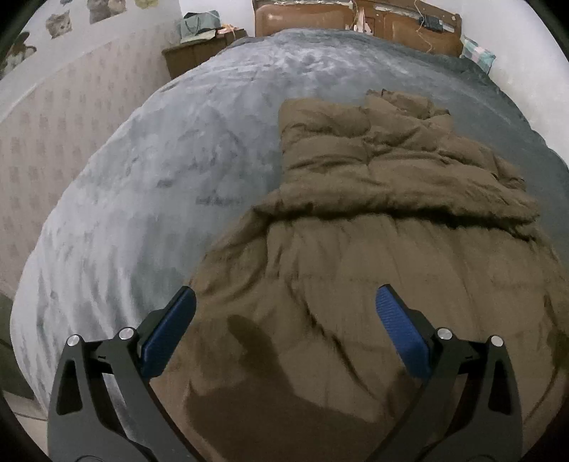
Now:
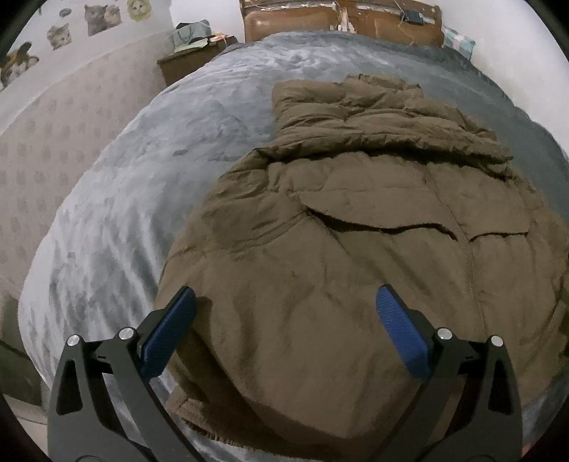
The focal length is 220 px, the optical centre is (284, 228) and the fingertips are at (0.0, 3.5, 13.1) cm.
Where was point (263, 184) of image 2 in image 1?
[260, 265]
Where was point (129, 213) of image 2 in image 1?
[108, 263]
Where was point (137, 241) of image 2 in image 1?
[116, 306]
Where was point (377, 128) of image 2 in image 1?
[408, 184]
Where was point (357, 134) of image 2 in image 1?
[384, 194]
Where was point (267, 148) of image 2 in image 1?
[269, 205]
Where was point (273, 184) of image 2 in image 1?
[273, 265]
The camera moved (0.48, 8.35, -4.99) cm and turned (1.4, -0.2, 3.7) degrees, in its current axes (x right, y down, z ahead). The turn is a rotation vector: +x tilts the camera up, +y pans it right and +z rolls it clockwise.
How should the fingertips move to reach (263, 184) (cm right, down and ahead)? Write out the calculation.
In image 1: (260, 265)
Lens distortion: small
Corrected for the turn = (260, 265) rotated by (-1.4, 0.2, -3.7) degrees = (263, 272)
Disparity in y = 272 - 184 = 88 px
Pixels from centre = 272 - 228 = 44 px
Depth = (focal length * move down - pixels from centre * move ahead) / disparity = (220 * 8.35 - 44 * (-4.99)) / 88 = (1837 - (-219.56)) / 88 = 2056.56 / 88 = 23.4 cm
Right of the camera = (x - centre x) * depth / focal length = (263 - 284) * 23.4 / 220 = -2.2 cm
Down from the camera = (y - centre y) * depth / focal length = (184 - 228) * 23.4 / 220 = -4.7 cm
From the fingertips = (right, down, depth) - fingertips = (-2.2, -4.7, 23.4) - (0.0, 3.5, 13.1) = (-2.2, -8.2, 10.3) cm
Between the fingers? no
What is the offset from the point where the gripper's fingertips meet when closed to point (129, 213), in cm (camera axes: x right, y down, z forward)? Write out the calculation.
In image 1: (108, 263)
Lens distortion: too large to triangulate
Estimated depth: about 25.2 cm
Right of the camera: about -21.6 cm
Down from the camera: about -2.1 cm
From the fingertips = (right, down, depth) - fingertips = (-21.6, -2.1, 25.2) - (0.0, 3.5, 13.1) = (-21.6, -5.6, 12.1) cm
Between the fingers? no
